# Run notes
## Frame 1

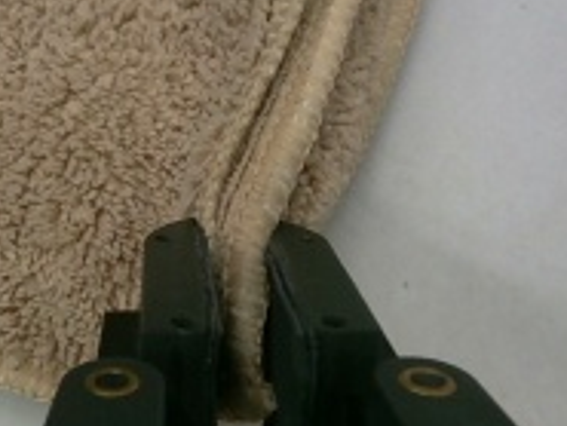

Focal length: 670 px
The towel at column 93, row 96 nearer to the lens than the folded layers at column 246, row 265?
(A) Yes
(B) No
B

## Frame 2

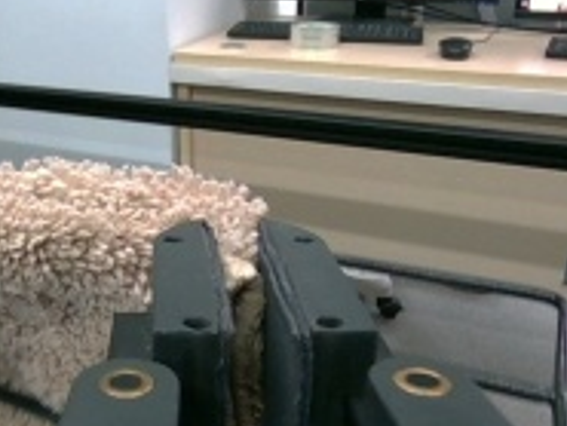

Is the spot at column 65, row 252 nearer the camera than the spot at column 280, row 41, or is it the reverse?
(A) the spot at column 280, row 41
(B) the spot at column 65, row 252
B

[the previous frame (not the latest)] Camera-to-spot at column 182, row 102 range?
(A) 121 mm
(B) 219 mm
A

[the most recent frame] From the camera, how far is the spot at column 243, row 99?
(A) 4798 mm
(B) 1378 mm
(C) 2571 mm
B

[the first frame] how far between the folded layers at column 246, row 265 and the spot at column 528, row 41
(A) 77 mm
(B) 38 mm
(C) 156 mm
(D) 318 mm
A

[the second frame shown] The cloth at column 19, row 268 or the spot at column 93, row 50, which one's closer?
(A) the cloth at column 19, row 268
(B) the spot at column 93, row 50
A

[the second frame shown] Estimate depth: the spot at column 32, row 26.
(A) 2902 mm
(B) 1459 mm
B

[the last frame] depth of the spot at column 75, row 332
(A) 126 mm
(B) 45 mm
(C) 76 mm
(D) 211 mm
A

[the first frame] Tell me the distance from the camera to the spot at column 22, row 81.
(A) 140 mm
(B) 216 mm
A

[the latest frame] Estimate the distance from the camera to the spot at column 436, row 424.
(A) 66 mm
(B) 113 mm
A

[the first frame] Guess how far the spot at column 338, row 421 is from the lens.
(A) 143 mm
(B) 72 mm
B

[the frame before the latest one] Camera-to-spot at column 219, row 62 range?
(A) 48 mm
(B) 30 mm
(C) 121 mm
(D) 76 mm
C

